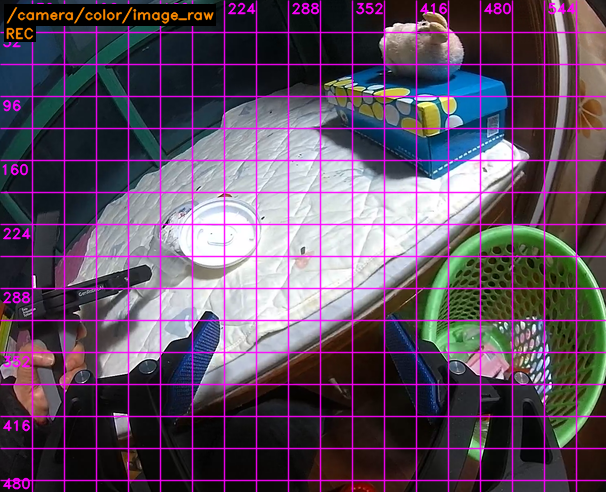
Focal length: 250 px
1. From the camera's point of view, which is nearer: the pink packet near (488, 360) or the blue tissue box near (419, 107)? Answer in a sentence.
Between the pink packet near (488, 360) and the blue tissue box near (419, 107), the lens is nearest to the blue tissue box.
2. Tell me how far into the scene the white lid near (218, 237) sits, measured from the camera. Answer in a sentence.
The depth of the white lid near (218, 237) is 10.8 inches.
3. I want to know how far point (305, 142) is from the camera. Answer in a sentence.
The depth at point (305, 142) is 15.8 inches.
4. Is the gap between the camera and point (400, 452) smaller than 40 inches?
Yes.
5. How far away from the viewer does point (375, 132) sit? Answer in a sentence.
Relative to the camera, point (375, 132) sits at a depth of 11.6 inches.
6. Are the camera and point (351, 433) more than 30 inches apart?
No.
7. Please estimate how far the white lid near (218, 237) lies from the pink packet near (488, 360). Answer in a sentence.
The straight-line distance between the white lid near (218, 237) and the pink packet near (488, 360) is 17.4 inches.
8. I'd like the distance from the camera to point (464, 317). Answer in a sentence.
Relative to the camera, point (464, 317) sits at a depth of 14.4 inches.
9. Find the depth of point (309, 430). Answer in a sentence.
The depth at point (309, 430) is 12.7 inches.
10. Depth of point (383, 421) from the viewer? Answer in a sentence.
Measured from the camera, point (383, 421) is 21.2 inches away.
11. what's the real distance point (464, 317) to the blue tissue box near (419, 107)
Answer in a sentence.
The straight-line distance between point (464, 317) and the blue tissue box near (419, 107) is 14.2 inches.
